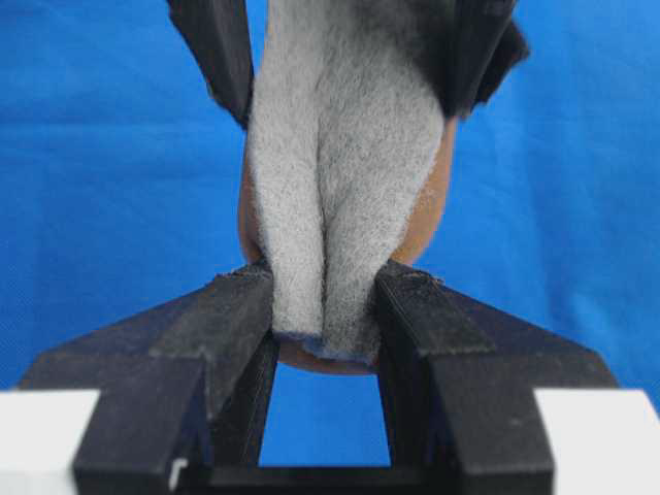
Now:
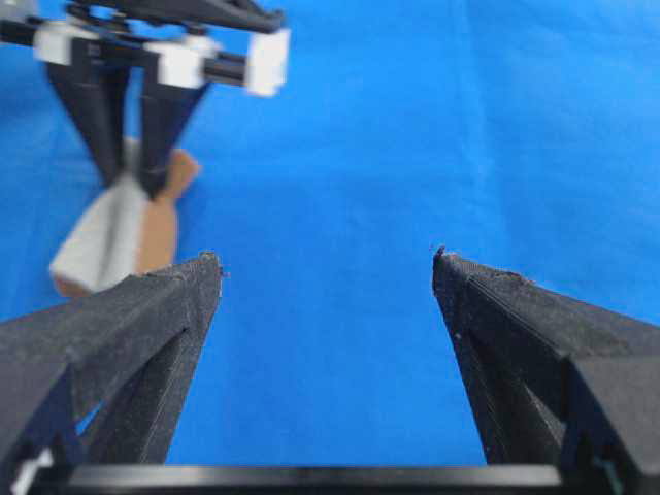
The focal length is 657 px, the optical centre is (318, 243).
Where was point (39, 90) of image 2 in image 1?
out of view
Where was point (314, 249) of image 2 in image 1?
hidden
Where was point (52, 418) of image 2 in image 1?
on the gripper
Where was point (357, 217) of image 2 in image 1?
hidden
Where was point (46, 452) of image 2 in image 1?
on the gripper
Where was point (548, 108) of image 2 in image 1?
[596, 53]
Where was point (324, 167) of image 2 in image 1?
hidden
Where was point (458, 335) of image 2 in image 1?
on the gripper
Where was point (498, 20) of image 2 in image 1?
out of view
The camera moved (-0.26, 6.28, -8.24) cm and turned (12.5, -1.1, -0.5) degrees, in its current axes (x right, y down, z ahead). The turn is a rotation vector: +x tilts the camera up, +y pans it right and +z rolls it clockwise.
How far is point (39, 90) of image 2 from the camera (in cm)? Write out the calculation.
Same point in image 1: out of view, so can't triangulate
Estimated depth ~ 43.5 cm
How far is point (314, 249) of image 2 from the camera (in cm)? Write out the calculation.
Same point in image 1: hidden, so can't triangulate
Estimated depth ~ 36.2 cm
